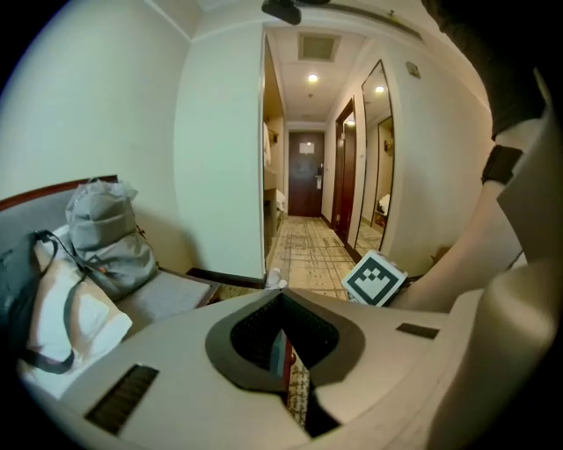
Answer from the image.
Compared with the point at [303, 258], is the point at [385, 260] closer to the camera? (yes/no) Yes
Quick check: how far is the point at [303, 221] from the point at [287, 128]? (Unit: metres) About 2.11 m.
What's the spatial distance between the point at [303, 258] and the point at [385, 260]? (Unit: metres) approx 1.32 m
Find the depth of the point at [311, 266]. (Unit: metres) Roughly 1.28 m from the viewpoint.
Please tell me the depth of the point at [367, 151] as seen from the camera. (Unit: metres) 1.10 m, roughly.
